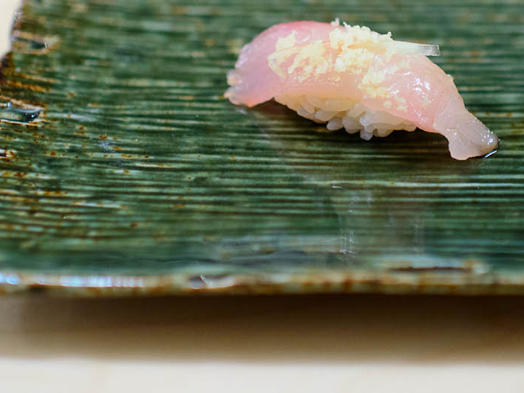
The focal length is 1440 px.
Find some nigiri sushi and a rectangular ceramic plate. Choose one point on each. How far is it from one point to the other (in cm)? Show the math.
Nigiri sushi: at (356, 84), depth ≈ 36.4 cm
Rectangular ceramic plate: at (298, 205), depth ≈ 34.4 cm
Gap across the image ≈ 3.1 cm
Depth gap = 36.4 − 34.4 = 2.0 cm
Straight-line distance = √(gap across the image² + depth gap²) = √(3.1² + 2.0²) = 3.7 cm
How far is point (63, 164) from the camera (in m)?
0.353
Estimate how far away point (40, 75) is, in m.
0.381
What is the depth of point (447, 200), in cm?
34.7
